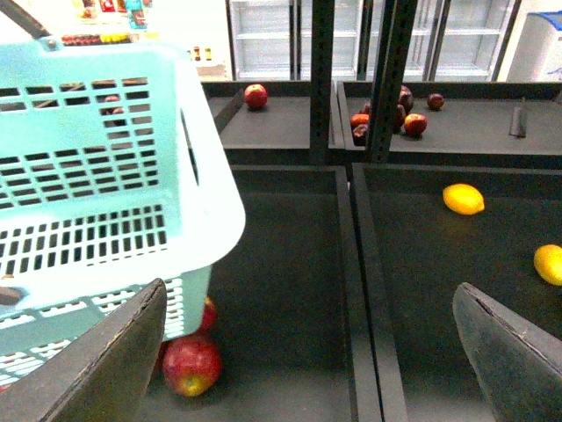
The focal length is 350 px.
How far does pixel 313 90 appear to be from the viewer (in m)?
0.830

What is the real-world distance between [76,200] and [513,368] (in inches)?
17.98

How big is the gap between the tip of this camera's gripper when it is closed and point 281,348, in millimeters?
477

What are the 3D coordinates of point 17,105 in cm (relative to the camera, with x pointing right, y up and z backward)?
(-26.1, 10.8, -34.3)

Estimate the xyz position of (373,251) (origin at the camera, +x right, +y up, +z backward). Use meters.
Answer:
(0.171, -0.066, -0.646)

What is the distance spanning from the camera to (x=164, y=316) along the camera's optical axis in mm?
102

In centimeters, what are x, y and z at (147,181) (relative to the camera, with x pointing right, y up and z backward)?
(-16.6, 4.2, -43.0)

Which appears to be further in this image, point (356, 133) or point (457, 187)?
point (356, 133)

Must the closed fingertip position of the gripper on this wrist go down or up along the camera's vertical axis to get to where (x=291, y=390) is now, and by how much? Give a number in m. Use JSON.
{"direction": "down", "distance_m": 0.222}

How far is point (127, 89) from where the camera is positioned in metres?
0.350

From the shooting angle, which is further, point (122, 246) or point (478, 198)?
point (478, 198)

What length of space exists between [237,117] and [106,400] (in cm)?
138.5

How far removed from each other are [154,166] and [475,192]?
705 millimetres

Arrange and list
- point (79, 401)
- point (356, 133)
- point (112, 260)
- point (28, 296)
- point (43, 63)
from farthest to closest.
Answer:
1. point (356, 133)
2. point (112, 260)
3. point (43, 63)
4. point (28, 296)
5. point (79, 401)

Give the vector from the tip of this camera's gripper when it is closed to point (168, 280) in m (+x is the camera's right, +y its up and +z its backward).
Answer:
(-0.075, -0.016, -0.106)

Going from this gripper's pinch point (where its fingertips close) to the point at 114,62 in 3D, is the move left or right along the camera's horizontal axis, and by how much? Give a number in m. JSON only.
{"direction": "left", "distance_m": 0.165}

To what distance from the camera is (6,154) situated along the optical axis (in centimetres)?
35.6

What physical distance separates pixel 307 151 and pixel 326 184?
115mm

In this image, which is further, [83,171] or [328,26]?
[328,26]

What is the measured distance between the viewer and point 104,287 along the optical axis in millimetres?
184

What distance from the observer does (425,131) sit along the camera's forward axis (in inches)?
45.54

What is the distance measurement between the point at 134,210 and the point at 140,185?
0.033 metres

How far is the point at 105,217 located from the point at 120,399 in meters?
0.413

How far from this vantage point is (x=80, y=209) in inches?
16.88

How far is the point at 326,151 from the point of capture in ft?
2.986

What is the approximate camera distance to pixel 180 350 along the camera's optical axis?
45.0 cm

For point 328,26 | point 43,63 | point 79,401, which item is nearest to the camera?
point 79,401
